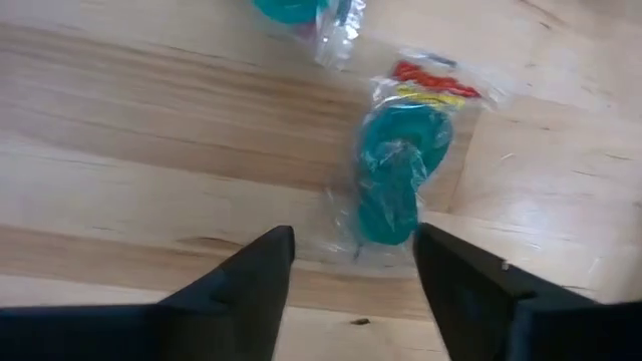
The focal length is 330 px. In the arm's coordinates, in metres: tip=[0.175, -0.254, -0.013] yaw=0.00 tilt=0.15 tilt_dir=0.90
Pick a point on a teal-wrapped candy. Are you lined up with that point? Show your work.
Teal-wrapped candy: pixel (394, 175)
Spot straight below the gripper: (359, 237)
Error right in the image: about 0.009 m
Error up in the image: about 0.022 m
Image right, in the arm's axes = (cos(yaw), sin(yaw)) = (cos(0.00), sin(0.00)) = (1.000, 0.000)
Image up, in the arm's axes = (-sin(yaw), cos(yaw)) = (0.000, 1.000)
Move = error right * image right + error up * image up = 0.009 * (1.000, 0.000) + 0.022 * (0.000, 1.000) = (0.009, 0.022) m
New position = tip + move = (0.175, -0.254) + (0.009, 0.022) = (0.184, -0.232) m
Distance to move = sqrt(0.009^2 + 0.022^2) = 0.024 m
Lined up (within 0.02 m)? 0.024 >= 0.02, so no
